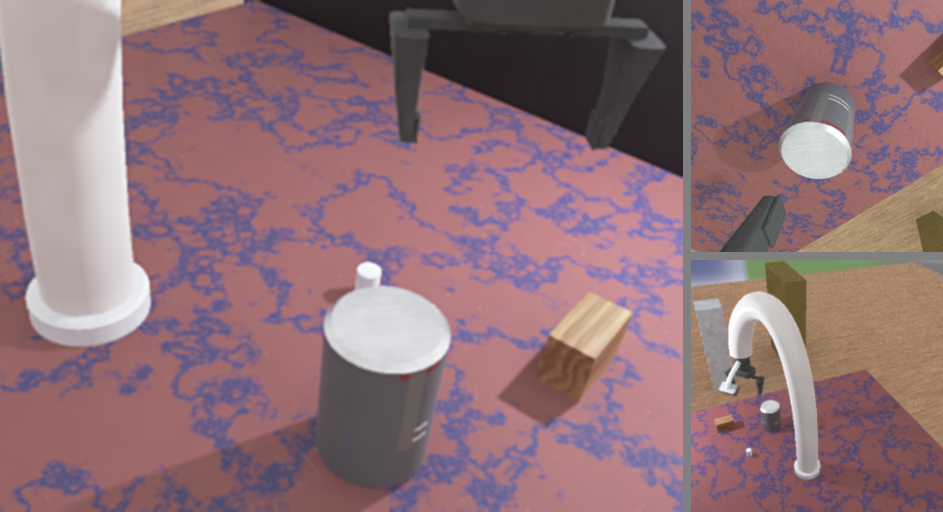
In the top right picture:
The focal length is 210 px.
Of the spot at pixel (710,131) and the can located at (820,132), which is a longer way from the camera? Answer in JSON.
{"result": "spot at pixel (710,131)"}
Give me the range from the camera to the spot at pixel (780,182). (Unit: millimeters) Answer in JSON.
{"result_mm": 414}
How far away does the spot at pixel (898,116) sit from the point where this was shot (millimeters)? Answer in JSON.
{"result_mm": 293}
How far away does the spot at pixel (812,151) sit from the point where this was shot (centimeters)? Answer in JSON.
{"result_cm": 21.3}
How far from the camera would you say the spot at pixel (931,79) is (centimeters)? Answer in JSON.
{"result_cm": 25.5}
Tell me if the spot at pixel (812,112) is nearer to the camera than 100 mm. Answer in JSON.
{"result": false}
